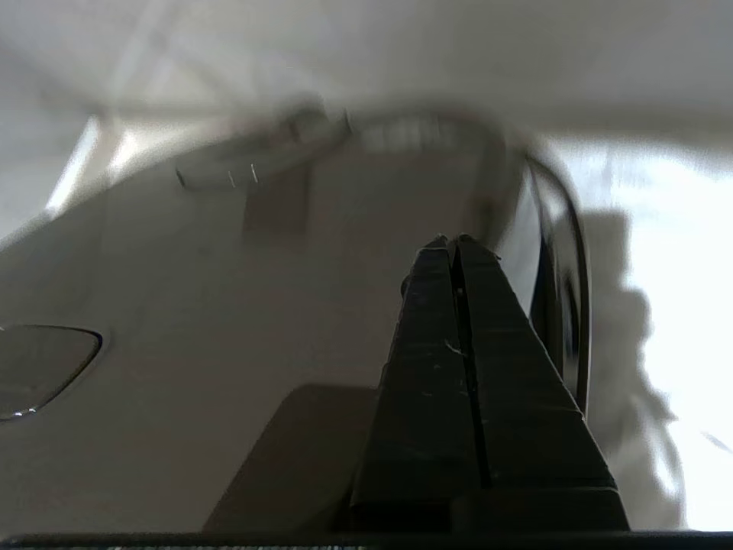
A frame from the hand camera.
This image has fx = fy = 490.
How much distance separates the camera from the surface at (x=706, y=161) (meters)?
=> 0.351 m
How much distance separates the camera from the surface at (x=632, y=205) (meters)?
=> 0.369 m
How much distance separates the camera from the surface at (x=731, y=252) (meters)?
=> 0.329 m
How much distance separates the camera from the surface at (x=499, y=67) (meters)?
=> 0.385 m
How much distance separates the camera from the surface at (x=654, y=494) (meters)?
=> 0.319 m
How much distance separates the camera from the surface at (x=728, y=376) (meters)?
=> 0.316 m
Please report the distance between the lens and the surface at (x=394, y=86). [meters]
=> 0.463 m
